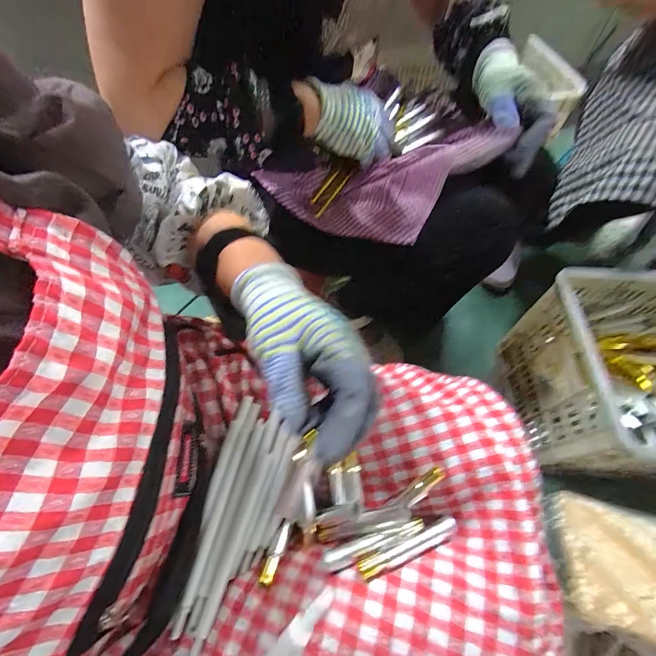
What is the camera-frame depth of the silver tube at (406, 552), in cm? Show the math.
Opposite edges: (360, 574), (455, 522)
True span across the view ≈ 8.9 cm
Span in pixels = √((455 − 360)² + (574 − 522)²) = 108 px
Focal length ≈ 320 px
Depth = focal length × true span / span in pixels = 320 × 8.9 / 108 = 26.4 cm
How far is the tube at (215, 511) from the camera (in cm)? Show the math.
Opposite edges: (256, 404), (195, 646)
True span across the view ≈ 21.5 cm
Span in pixels = √((256 − 195)² + (646 − 404)²) = 250 px
Depth = focal length × true span / span in pixels = 320 × 21.5 / 250 = 27.5 cm
